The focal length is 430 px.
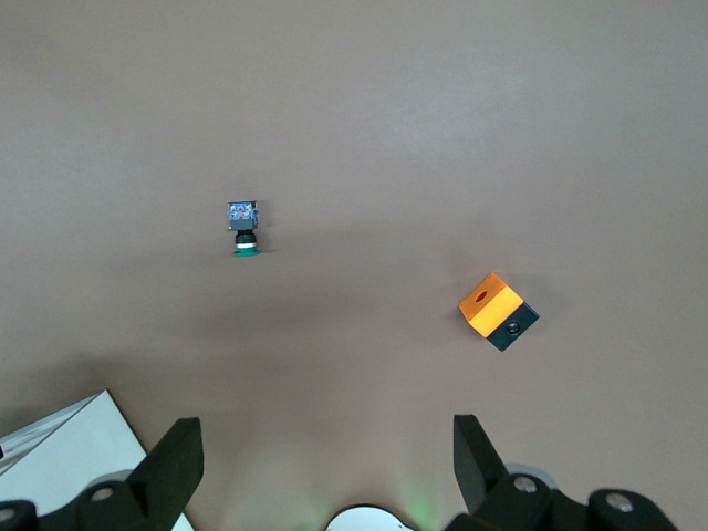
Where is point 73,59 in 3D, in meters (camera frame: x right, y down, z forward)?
(-0.393, -0.289, 0.589)

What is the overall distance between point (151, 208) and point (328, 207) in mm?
265

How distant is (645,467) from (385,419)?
434 mm

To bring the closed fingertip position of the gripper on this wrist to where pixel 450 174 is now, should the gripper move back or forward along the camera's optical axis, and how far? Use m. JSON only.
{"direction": "forward", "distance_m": 0.438}

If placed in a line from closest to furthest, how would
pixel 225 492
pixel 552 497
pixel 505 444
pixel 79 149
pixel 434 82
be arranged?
1. pixel 552 497
2. pixel 434 82
3. pixel 79 149
4. pixel 505 444
5. pixel 225 492

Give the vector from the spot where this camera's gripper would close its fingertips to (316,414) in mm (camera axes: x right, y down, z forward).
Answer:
(-54, 182, 537)

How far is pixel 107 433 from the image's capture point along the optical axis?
0.665 metres

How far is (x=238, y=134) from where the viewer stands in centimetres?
60.3

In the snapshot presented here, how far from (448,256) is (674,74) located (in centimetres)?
37.5

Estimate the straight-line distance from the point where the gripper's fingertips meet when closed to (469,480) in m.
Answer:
0.057

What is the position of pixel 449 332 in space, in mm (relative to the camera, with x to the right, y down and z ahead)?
(143, 100, 657)

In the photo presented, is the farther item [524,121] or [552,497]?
[524,121]

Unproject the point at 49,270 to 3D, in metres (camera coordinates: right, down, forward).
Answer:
(-0.481, 0.005, 0.664)

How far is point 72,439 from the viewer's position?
1.994ft

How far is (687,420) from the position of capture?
2.207ft

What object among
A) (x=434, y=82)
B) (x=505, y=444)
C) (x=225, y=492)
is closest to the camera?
(x=434, y=82)

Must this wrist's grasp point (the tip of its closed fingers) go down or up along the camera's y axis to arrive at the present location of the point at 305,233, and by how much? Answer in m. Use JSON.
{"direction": "up", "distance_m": 0.109}

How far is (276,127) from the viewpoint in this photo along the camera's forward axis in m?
0.598

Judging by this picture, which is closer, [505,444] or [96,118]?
[96,118]

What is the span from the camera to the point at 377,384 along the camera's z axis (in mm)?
684

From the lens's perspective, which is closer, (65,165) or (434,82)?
(434,82)

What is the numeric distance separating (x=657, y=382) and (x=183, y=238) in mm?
763

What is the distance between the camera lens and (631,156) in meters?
0.584

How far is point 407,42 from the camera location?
56.4 centimetres

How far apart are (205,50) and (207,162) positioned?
0.149 metres

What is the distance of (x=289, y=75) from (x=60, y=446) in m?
0.602

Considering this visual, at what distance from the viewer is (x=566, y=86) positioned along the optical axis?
56.7 centimetres
